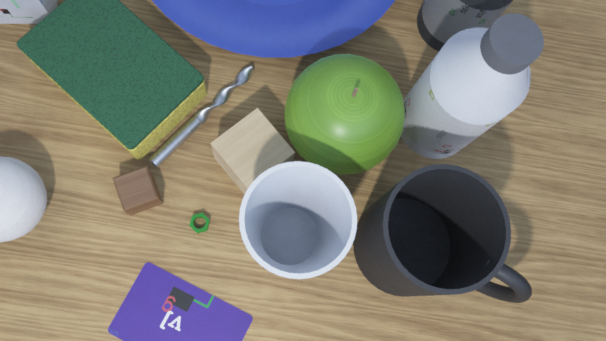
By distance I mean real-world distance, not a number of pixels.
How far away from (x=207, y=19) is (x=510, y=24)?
22.9 cm

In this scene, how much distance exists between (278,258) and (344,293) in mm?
54

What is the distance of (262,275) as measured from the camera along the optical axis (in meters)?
0.406

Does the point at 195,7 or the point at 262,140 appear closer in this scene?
the point at 262,140

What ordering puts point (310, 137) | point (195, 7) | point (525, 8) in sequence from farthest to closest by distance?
point (525, 8)
point (195, 7)
point (310, 137)

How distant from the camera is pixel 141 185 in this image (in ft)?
1.277

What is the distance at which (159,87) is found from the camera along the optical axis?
0.396m

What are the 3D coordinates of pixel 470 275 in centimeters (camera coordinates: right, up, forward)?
(10.3, -6.5, 34.8)

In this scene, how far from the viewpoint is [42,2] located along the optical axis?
409 millimetres

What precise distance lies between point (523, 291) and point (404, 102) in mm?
160

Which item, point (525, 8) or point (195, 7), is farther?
point (525, 8)

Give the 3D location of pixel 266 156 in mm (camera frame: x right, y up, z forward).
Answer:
(-25, 9, 384)

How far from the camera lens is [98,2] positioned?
0.406 m

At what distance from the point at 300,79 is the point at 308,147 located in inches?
1.84

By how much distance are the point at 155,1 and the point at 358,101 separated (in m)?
0.185

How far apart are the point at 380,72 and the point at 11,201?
249 millimetres

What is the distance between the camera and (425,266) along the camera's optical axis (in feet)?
1.357

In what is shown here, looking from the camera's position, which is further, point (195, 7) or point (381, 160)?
point (195, 7)

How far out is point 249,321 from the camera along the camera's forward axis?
39.8cm

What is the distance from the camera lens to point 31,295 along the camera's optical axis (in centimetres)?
39.0

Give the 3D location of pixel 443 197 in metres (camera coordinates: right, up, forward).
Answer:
(0.096, -0.018, 0.389)

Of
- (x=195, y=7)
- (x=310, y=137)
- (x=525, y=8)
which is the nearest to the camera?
(x=310, y=137)

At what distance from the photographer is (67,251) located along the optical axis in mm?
399
